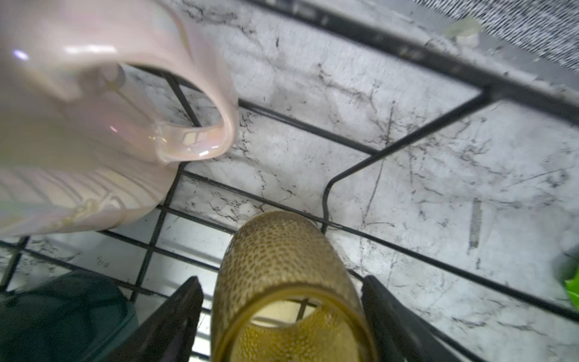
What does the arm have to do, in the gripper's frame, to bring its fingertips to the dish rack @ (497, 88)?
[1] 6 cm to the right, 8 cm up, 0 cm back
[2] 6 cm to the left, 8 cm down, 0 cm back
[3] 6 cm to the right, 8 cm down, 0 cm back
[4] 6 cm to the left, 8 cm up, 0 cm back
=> 1
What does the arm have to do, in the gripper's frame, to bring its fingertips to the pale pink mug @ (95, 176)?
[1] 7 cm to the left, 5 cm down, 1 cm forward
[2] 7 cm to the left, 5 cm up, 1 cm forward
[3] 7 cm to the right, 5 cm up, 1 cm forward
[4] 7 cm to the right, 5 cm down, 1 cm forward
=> 2
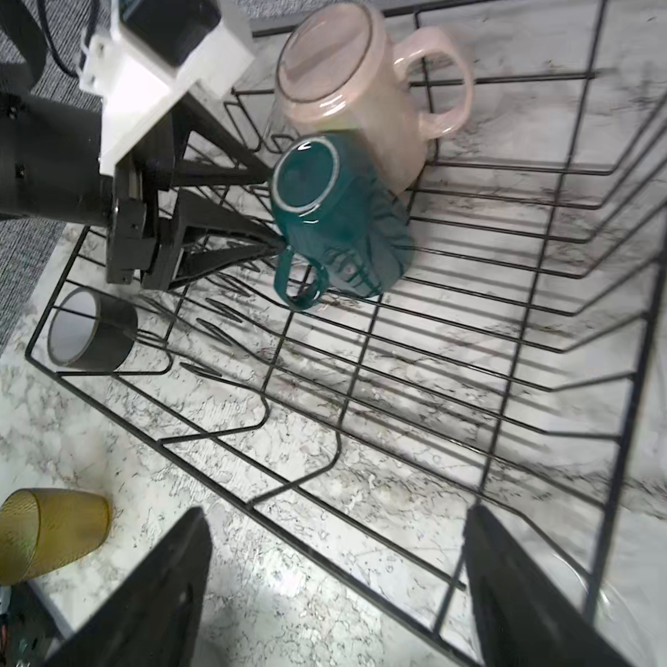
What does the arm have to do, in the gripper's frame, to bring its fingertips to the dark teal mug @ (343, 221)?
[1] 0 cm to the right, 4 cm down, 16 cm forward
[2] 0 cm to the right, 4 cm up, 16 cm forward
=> 2
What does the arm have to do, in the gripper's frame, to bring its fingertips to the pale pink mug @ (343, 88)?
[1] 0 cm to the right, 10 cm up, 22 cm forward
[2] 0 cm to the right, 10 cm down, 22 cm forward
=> 1
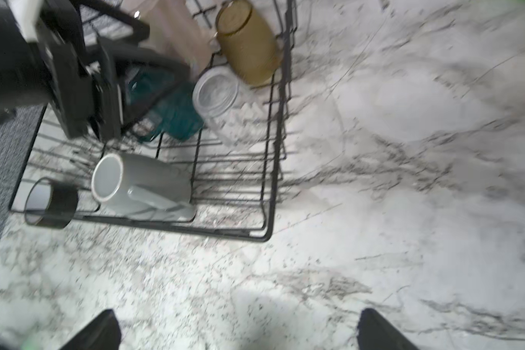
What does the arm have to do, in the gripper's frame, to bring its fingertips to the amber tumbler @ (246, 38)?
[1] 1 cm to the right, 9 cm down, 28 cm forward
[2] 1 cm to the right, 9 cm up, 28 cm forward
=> 2
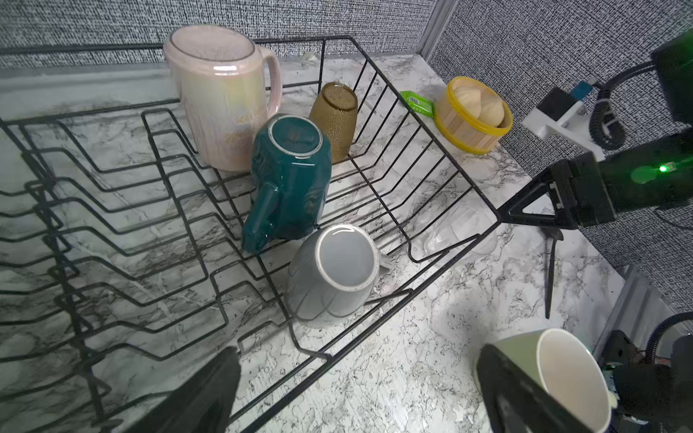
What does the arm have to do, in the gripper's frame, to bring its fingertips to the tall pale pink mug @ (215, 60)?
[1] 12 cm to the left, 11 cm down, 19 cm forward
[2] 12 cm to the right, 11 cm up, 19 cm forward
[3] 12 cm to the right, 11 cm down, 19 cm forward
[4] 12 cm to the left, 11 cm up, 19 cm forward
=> 4
